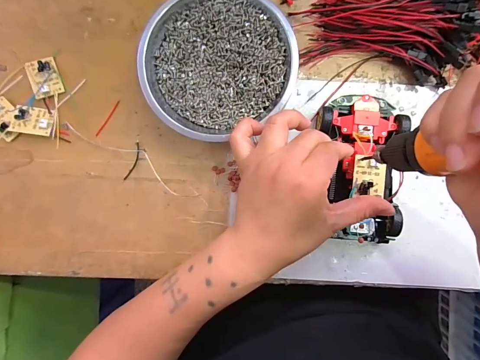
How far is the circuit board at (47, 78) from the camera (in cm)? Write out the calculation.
Edge pixels: (38, 59), (51, 96)
True size ≈ 4.1 cm
Apparent size = √((51 − 38)² + (96 − 59)²) = 39 px
Focal length ≈ 300 px
Depth = focal length × true size / apparent size = 300 × 4.1 / 39 = 31.5 cm
